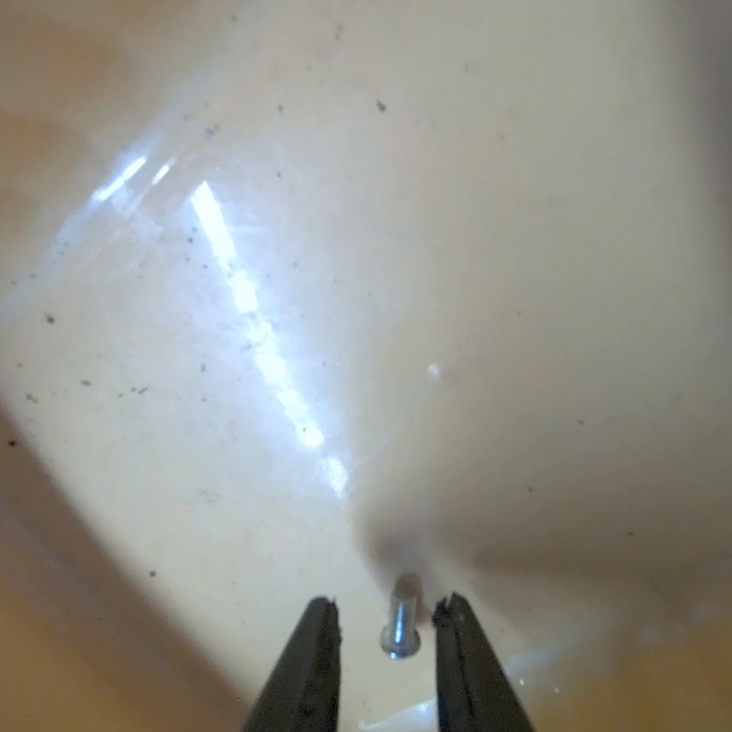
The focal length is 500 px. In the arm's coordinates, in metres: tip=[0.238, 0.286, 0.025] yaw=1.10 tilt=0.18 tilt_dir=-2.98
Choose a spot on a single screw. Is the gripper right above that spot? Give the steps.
Single screw: pixel (399, 619)
Going straight down, the gripper lands at: (390, 568)
Gap right in the image ≈ 0.002 m
Gap up in the image ≈ -0.010 m
Image right, in the arm's axes = (cos(yaw), sin(yaw)) = (cos(1.10), sin(1.10)) = (0.454, 0.891)
Image up, in the arm's axes = (-sin(yaw), cos(yaw)) = (-0.891, 0.454)
Move = gap right · image right + gap up · image up = 0.002 · (0.454, 0.891) + (-0.010) · (-0.891, 0.454) = (0.010, -0.003) m
Target = tip + move = (0.238, 0.286) + (0.010, -0.003) = (0.248, 0.283) m
Distance to move = √(0.010² + (-0.003)²) = 0.010 m
Lined up (within 0.02 m)? 0.010 < 0.02, so yes
